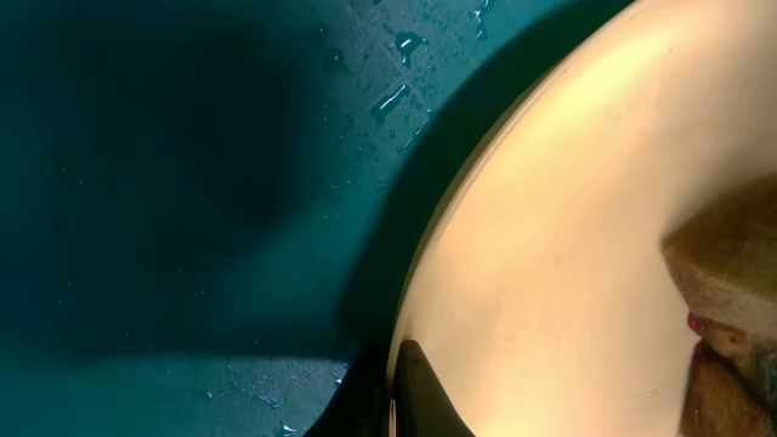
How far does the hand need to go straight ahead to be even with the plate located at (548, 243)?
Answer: Around 17 millimetres
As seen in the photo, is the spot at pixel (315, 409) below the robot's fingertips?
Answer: Yes
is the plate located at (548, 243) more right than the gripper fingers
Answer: Yes
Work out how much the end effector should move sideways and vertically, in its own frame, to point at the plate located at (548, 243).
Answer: Right by 41 millimetres, then up by 23 millimetres
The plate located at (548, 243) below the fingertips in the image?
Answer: No
